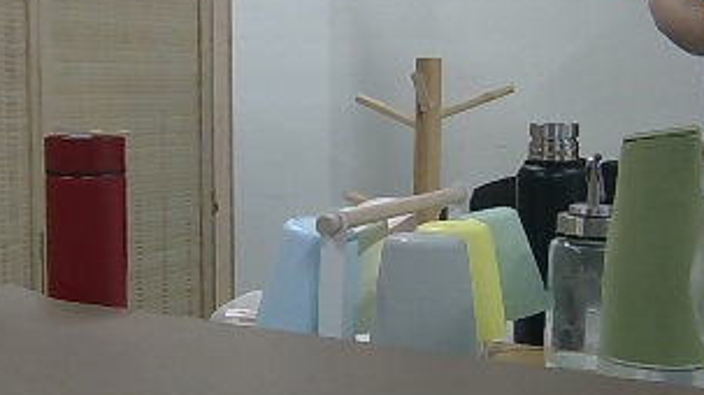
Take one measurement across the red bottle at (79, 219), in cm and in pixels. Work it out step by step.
Actual size ~ 6.0 cm
Edges: (47, 219), (126, 219)
Size in the image = 126 - 47 = 79 px
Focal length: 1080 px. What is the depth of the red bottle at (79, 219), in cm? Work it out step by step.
Depth = focal length * actual size / size in the image = 1080 * 6.0 / 79 = 82.0 cm
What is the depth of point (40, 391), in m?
0.568
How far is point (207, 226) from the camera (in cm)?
203.5
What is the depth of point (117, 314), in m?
0.746
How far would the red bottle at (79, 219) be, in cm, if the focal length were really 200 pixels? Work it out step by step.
Depth = focal length * actual size / size in the image = 200 * 6.0 / 79 = 15.2 cm
